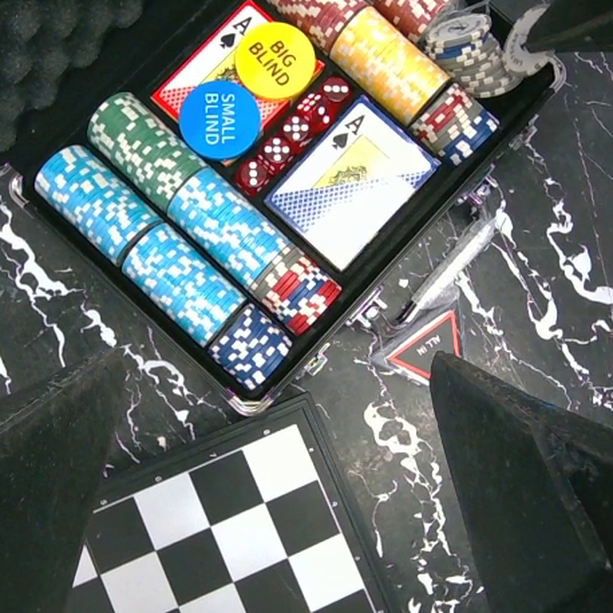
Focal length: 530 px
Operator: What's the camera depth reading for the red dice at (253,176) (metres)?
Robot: 0.326 metres.
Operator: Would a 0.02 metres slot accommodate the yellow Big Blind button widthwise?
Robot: No.
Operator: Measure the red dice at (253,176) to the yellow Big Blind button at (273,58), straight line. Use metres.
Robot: 0.075 metres.
